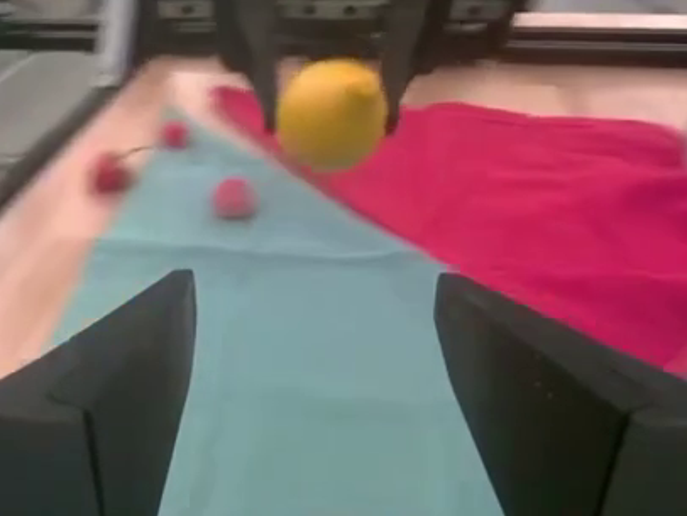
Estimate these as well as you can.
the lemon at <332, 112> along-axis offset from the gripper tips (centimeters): 11.3
